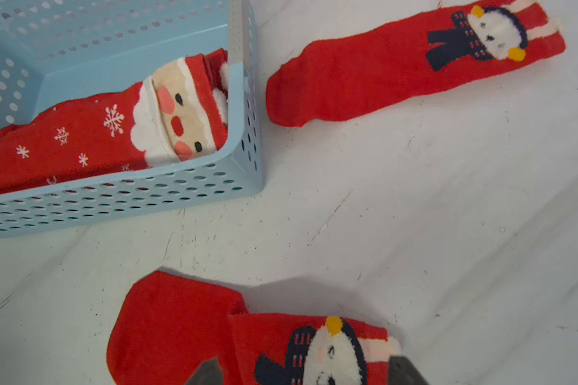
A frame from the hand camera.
Q: In an upside-down mirrored copy of this picture, flipped only top to bottom, which half holds the part of the light-blue perforated basket near (x=75, y=208): left or right?
A: Left.
Q: If the robot kept only the left half of the image, would the part of the light-blue perforated basket near (x=75, y=208) still be visible?
A: Yes.
